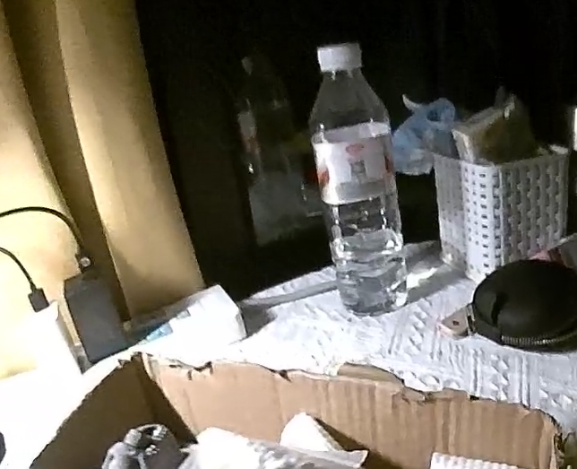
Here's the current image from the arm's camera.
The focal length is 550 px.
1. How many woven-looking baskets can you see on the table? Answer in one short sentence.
I can see one basket on the table.
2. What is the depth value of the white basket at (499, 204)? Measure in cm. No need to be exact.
43 centimetres.
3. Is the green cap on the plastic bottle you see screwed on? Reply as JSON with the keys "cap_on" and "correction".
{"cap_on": true, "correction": "The bottle's cap is white, not green."}
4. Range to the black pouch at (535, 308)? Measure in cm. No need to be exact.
35 centimetres.
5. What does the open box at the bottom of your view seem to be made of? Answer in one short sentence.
It seems to be made of brown corrugated cardboard.
